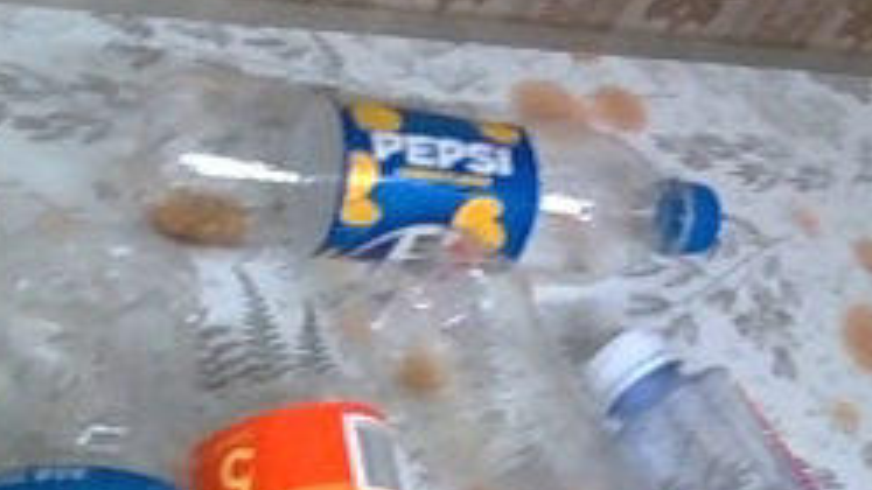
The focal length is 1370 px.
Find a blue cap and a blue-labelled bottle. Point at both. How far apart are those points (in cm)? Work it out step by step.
Blue cap: pixel (684, 204), depth ≈ 55.5 cm
Blue-labelled bottle: pixel (250, 162), depth ≈ 46.4 cm
Gap across the image ≈ 15.5 cm
Depth gap = 55.5 - 46.4 = 9.1 cm
Straight-line distance = √(gap across the image² + depth gap²) = √(15.5² + 9.1²) = 18.0 cm
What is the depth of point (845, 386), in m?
0.593
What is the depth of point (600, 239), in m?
0.532
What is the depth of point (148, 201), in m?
0.470
